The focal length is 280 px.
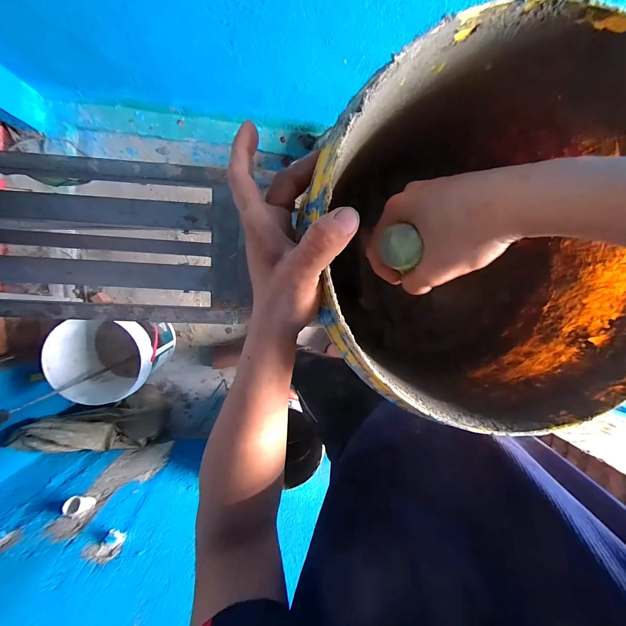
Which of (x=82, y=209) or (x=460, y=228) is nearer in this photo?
(x=460, y=228)

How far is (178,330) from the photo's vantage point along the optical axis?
1250 millimetres

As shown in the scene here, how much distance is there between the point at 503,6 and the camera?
188 millimetres

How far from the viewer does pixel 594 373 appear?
0.26 metres

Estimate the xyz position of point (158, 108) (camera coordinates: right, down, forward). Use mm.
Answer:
(-624, -825, 1145)

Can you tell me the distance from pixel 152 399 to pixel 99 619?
2.354 ft

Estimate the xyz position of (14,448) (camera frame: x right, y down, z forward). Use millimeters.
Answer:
(-940, 425, 894)

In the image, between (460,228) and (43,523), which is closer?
(460,228)

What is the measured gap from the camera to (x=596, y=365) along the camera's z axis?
10.20 inches

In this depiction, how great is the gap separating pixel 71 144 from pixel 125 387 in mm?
1021

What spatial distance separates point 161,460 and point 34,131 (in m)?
1.39

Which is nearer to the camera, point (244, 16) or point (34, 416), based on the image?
point (244, 16)

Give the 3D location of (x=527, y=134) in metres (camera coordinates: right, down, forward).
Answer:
(0.232, -0.194, 0.307)

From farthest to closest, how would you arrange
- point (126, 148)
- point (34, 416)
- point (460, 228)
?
1. point (126, 148)
2. point (34, 416)
3. point (460, 228)

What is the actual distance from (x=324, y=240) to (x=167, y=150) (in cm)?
145.1

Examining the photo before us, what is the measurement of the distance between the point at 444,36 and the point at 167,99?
130.6 cm

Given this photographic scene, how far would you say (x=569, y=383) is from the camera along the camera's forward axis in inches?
10.30

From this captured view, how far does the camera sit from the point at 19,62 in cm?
101.1

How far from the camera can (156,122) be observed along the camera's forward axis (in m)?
1.20

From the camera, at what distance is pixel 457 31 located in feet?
0.64

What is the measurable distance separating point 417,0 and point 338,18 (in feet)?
0.64

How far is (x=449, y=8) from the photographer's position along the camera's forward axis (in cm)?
62.5

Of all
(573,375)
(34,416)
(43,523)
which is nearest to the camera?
(573,375)
